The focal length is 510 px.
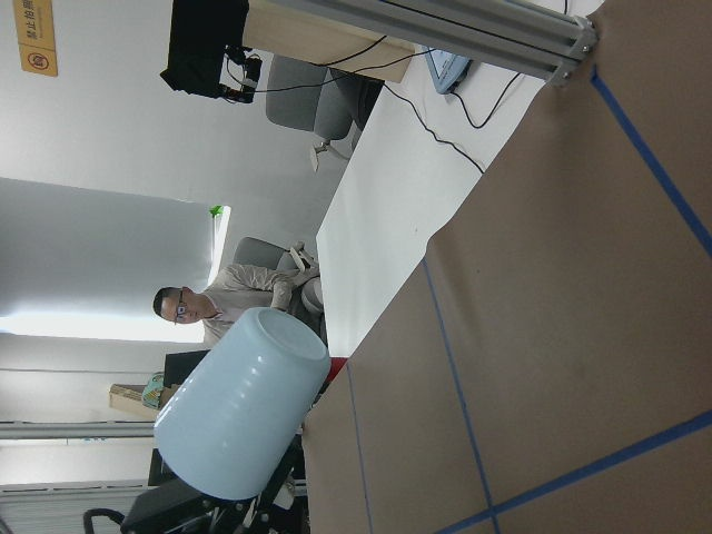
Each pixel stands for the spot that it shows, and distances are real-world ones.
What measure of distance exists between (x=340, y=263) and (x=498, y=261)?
3.067ft

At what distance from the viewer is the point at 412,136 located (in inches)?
47.19

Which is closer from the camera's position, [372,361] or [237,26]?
[372,361]

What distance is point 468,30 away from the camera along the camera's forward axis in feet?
1.67

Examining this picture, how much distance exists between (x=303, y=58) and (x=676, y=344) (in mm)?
1022

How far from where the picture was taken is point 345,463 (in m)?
1.12

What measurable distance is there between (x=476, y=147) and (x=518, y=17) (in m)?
0.44

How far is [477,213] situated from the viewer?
727mm

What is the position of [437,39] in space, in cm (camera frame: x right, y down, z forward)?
(8.0, -22.5, 51.1)

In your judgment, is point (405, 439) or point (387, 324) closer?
point (405, 439)

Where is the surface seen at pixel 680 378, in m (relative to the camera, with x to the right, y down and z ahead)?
(0.269, 0.095, 0.427)

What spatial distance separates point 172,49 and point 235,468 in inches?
42.58

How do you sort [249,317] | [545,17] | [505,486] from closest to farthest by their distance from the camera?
[249,317]
[545,17]
[505,486]

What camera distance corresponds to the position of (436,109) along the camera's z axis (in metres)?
1.10

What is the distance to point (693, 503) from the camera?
1.336 ft

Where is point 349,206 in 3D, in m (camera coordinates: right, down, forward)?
(-0.023, -0.178, 1.551)

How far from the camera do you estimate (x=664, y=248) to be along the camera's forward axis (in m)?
0.45

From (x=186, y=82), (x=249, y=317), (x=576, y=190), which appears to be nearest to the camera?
(x=249, y=317)

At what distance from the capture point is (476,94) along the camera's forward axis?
95.4 cm

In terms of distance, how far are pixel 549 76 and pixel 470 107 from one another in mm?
412

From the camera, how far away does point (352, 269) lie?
58.60 inches

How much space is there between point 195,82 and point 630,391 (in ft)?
3.65

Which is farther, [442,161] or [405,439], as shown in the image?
[442,161]
